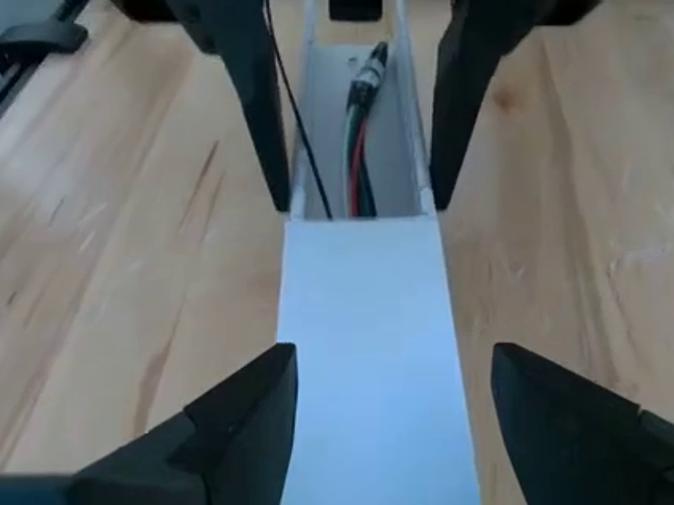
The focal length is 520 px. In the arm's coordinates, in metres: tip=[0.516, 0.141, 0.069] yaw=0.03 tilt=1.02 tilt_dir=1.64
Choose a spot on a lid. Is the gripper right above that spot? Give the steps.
Lid: pixel (368, 367)
Going straight down, the gripper lands at: (400, 422)
Error right in the image ≈ -0.008 m
Error up in the image ≈ 0.015 m
Image right, in the arm's axes = (cos(yaw), sin(yaw)) = (cos(0.03), sin(0.03)) = (1.000, 0.030)
Image up, in the arm's axes = (-sin(yaw), cos(yaw)) = (-0.030, 1.000)
Move = error right × image right + error up × image up = -0.008 × (1.000, 0.030) + 0.015 × (-0.030, 1.000) = (-0.008, 0.015) m
New position = tip + move = (0.516, 0.141) + (-0.008, 0.015) = (0.508, 0.156) m
Distance to move = √((-0.008)² + 0.015²) = 0.017 m
Lined up (within 0.02 m)? 0.017 < 0.02, so yes
